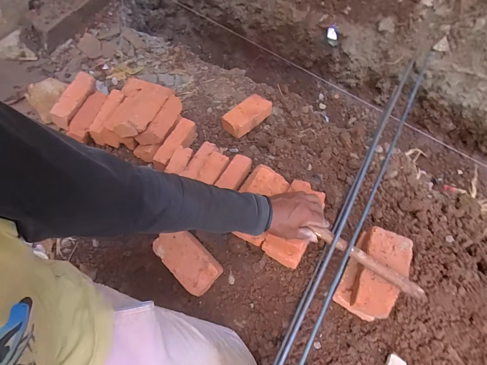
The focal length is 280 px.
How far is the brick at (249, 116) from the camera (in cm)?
85.9
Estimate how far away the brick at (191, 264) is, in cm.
63.5
